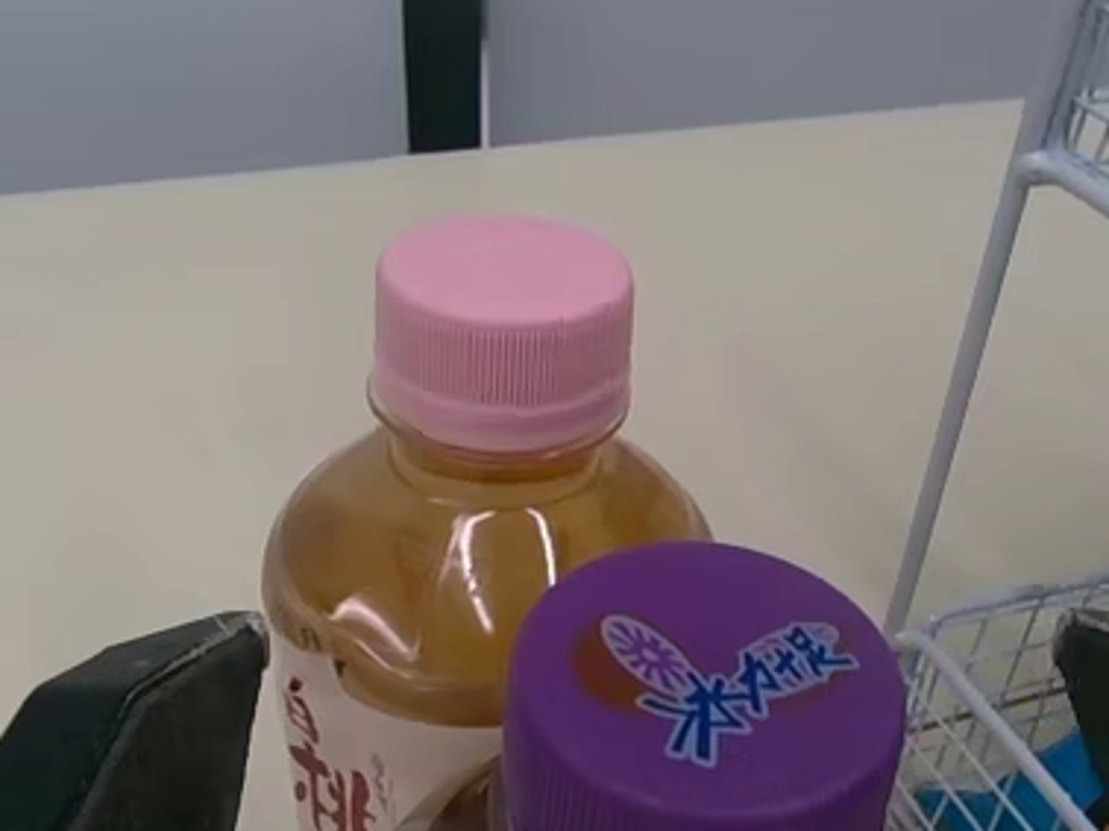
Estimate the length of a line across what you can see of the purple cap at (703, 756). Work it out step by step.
True size ≈ 2.5 cm
Edge pixels: (507, 733), (894, 779)
Size in the image = sqrt((894 - 507)^2 + (779 - 733)^2) = 390 px
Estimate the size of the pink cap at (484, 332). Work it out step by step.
True size ≈ 2.8 cm
Edge pixels: (378, 329), (630, 338)
Size in the image = sqrt((630 - 378)^2 + (338 - 329)^2) = 252 px
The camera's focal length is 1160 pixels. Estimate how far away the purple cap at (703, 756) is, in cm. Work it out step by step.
Distance from the camera = focal length * true size / size in the image = 1160 * 2.5 / 390 = 7.4 cm
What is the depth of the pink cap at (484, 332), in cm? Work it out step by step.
Distance from the camera = focal length * true size / size in the image = 1160 * 2.8 / 252 = 12.9 cm
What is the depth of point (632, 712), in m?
0.074
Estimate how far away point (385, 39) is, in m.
0.666
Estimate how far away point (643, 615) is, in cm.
8.2
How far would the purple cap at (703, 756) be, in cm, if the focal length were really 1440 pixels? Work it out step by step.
Distance from the camera = focal length * true size / size in the image = 1440 * 2.5 / 390 = 9.2 cm
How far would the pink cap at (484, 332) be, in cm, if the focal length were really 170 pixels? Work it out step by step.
Distance from the camera = focal length * true size / size in the image = 170 * 2.8 / 252 = 1.9 cm
